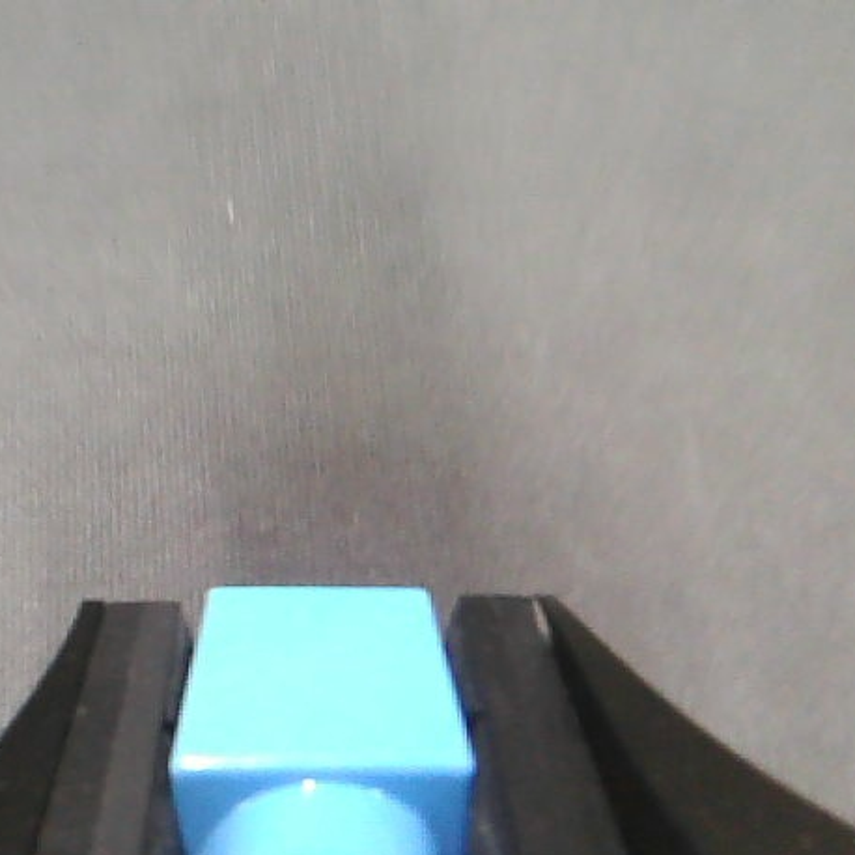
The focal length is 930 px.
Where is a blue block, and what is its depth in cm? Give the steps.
Location: (322, 760)
Edge pixels: (176, 741), (467, 741)
Size in the image = 467 - 176 = 291 px
True size ≈ 2.7 cm
Distance from the camera = focal length × true size / size in the image = 930 × 2.7 / 291 = 8.6 cm
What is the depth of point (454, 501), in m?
0.261
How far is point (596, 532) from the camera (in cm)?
25.7
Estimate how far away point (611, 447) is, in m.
0.263
